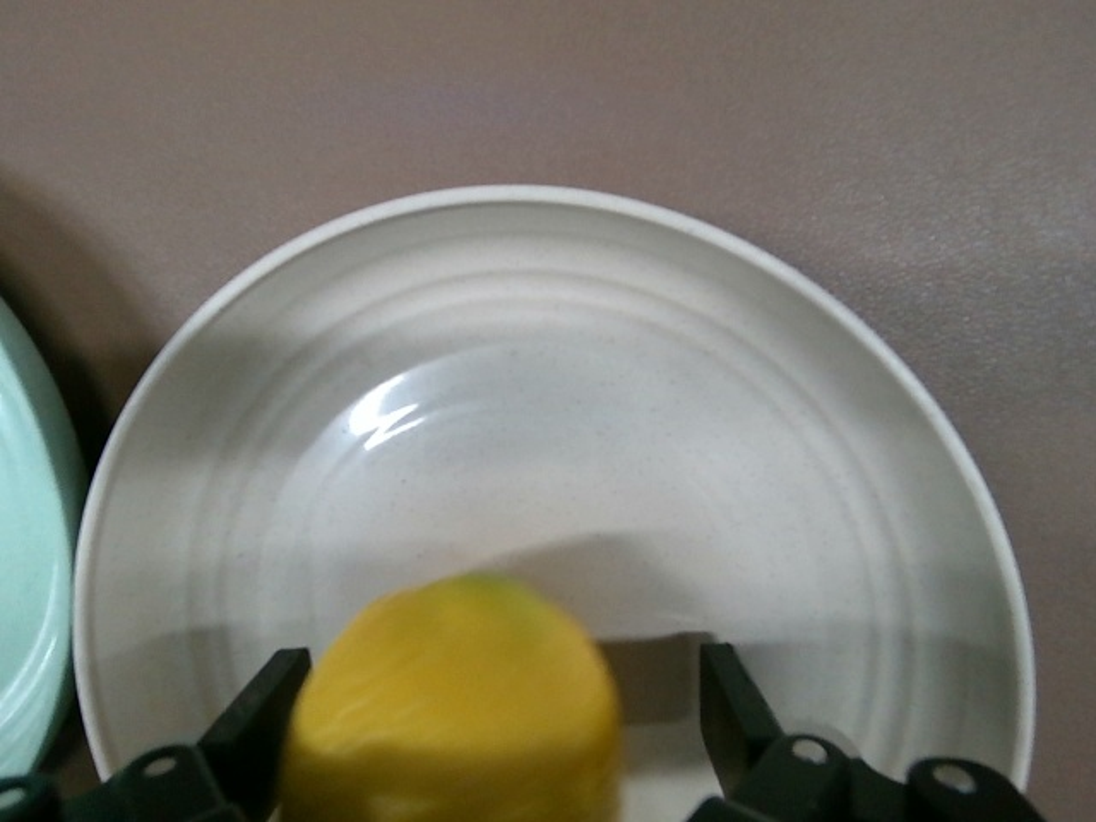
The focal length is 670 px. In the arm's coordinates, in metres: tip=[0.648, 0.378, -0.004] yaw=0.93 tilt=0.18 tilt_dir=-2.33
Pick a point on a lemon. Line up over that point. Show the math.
Lemon: at (454, 704)
Where the gripper would land: (508, 654)
Offset right in the picture ≈ 0.002 m
Offset up in the picture ≈ 0.014 m (measured in the arm's xy plane; from this camera angle, the point appears below the landing spot)
Picture right, in the arm's axes = (cos(yaw), sin(yaw)) = (cos(0.93), sin(0.93)) = (0.598, 0.802)
Picture up, in the arm's axes = (-sin(yaw), cos(yaw)) = (-0.802, 0.598)
Move = offset right * picture right + offset up * picture up = 0.002 * (0.598, 0.802) + 0.014 * (-0.802, 0.598) = (-0.010, 0.010) m
Target = tip + move = (0.648, 0.378) + (-0.010, 0.010) = (0.638, 0.388) m
Length of the move = sqrt((-0.010)^2 + 0.010^2) = 0.014 m
Lined up before the move (within 0.02 m)? 0.014 < 0.02, so yes
